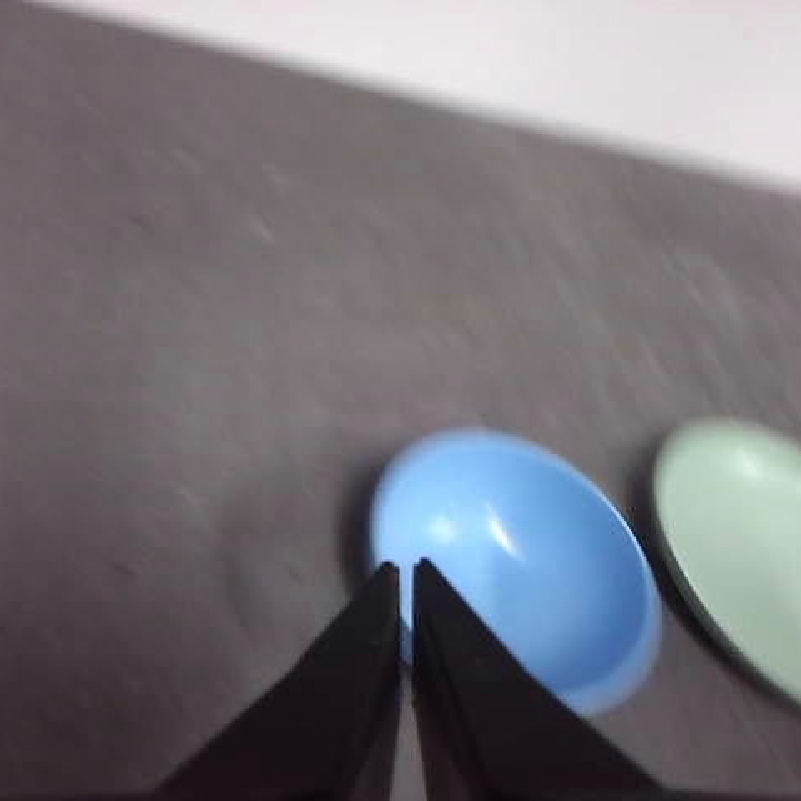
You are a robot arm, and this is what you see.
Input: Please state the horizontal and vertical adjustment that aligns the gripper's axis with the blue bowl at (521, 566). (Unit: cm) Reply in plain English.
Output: To center the blue bowl at (521, 566) on the tool axis, the gripper moves 5.7 cm to the right and 14.3 cm down.
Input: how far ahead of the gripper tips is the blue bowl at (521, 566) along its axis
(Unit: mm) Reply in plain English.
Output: The approach depth from the fingertips to the blue bowl at (521, 566) is about 227 mm.
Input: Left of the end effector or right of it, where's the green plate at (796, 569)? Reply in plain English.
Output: The green plate at (796, 569) lies to the gripper's right.
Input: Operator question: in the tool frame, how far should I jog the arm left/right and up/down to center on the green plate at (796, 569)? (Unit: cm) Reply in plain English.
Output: Aligning the claw with the green plate at (796, 569) in the end effector's frame takes 23.9 cm to the right and 19.2 cm down.
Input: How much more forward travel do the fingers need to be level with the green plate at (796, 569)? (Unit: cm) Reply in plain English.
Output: Ignoring sideways offset, the green plate at (796, 569) is ahead of the fingertips along the gripper's axis by 30.0 cm.
